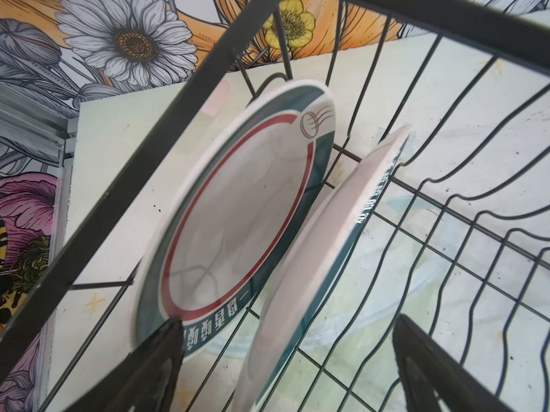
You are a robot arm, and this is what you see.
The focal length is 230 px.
Input: Current distance from fingertips to the dish rack @ (502, 37)? (in mm) Roughly is fine.
Output: Looks like 149 mm.
